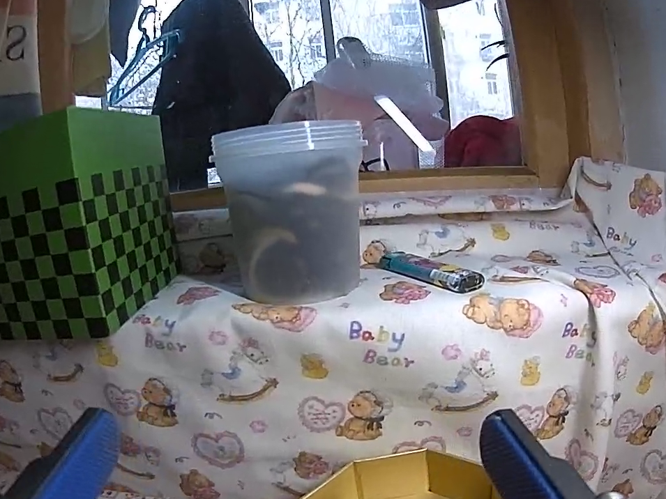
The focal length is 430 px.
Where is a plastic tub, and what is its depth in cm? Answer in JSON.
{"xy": [290, 177], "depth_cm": 23.0}
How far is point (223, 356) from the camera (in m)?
0.247
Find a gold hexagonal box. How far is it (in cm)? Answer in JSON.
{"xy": [429, 492], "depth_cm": 26.1}
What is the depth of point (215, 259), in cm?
34.5
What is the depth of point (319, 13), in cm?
138.0
